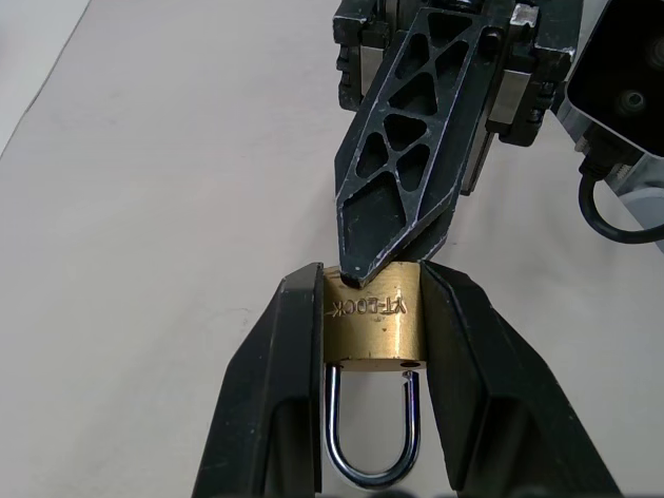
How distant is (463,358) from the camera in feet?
0.22

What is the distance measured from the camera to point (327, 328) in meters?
0.09

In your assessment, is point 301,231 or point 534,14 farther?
point 301,231

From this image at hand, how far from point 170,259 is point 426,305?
6.59 inches

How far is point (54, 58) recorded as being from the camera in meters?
0.36

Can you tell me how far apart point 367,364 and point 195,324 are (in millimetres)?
125

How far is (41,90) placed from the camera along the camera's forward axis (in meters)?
0.34

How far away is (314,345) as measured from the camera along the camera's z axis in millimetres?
67

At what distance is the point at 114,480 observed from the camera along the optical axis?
15.4cm

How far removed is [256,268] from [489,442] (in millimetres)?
161

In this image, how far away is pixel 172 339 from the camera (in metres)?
0.19

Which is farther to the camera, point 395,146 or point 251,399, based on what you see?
point 395,146

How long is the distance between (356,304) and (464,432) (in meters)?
0.03

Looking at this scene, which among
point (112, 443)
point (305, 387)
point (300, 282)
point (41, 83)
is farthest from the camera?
point (41, 83)

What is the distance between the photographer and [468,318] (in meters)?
0.07

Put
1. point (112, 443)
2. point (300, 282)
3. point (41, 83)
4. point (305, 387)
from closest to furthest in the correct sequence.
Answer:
point (305, 387) < point (300, 282) < point (112, 443) < point (41, 83)

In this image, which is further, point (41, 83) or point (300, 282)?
point (41, 83)

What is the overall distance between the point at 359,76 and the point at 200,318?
0.426ft

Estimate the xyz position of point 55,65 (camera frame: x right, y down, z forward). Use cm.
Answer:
(-24.1, -16.0, 35.9)

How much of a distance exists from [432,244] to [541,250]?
140 millimetres

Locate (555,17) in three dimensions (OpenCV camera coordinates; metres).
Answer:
(0.058, -0.061, 0.108)

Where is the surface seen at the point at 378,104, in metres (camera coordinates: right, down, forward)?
(0.011, -0.035, 0.101)

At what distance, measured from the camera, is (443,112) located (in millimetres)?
95
